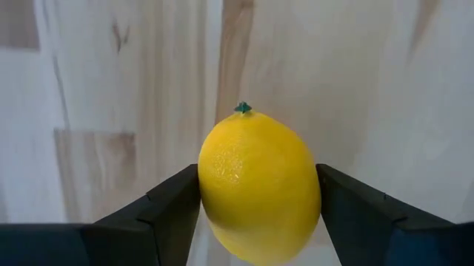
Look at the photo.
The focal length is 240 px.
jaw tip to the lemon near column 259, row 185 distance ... 2.7cm
